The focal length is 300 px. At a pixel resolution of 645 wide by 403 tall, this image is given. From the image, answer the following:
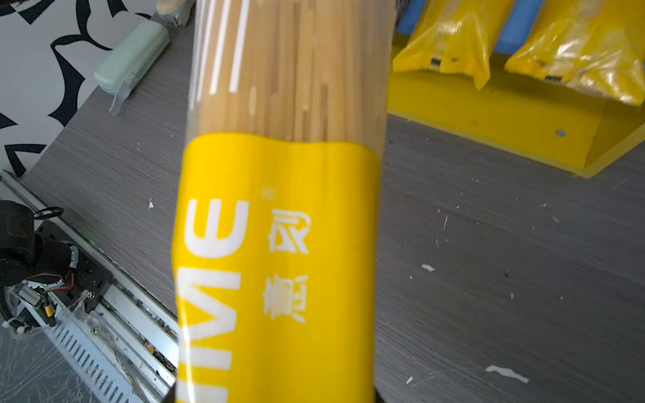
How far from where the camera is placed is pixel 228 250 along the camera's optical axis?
60mm

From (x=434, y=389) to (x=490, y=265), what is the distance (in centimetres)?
13.9

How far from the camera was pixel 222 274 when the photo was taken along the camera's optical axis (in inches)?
2.33

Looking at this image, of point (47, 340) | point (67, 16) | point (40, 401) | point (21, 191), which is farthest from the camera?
point (67, 16)

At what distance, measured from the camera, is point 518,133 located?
0.411 metres

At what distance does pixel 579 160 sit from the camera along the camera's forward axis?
1.282ft

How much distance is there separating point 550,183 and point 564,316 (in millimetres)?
139

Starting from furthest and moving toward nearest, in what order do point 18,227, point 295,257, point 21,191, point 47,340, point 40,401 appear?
point 21,191 > point 47,340 > point 40,401 > point 18,227 > point 295,257

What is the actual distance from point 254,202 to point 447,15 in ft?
0.890

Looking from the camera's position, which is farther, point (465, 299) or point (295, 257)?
point (465, 299)

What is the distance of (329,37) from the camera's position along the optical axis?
3.17 inches

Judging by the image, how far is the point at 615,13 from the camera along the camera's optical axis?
24.6 centimetres

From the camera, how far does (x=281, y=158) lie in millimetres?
69

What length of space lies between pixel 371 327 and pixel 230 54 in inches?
2.80

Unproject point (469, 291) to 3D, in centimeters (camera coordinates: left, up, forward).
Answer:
(-15.7, -9.3, 36.0)

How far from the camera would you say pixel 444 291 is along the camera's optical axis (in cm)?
36.3

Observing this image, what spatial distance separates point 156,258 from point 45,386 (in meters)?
0.217

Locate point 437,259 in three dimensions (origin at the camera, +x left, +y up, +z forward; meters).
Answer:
(-0.129, -0.064, 0.376)

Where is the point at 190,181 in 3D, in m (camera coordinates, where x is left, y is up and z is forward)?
(0.032, 0.004, 0.067)

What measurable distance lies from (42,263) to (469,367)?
55.1 centimetres

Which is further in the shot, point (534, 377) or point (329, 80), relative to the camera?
point (534, 377)

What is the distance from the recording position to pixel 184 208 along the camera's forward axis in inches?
2.58

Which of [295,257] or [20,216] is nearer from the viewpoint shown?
[295,257]
